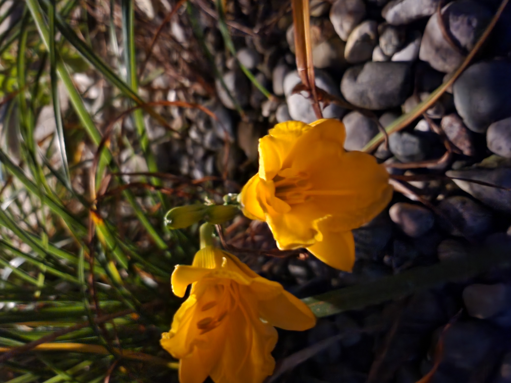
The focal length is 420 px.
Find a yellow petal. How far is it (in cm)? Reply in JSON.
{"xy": [278, 146], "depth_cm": 18.4}
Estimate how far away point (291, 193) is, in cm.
20.0
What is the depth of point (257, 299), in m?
0.203
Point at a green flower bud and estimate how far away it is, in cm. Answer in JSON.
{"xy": [185, 216], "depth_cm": 19.9}
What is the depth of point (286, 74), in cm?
28.1
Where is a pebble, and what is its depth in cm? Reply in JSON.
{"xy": [377, 85], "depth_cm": 23.4}
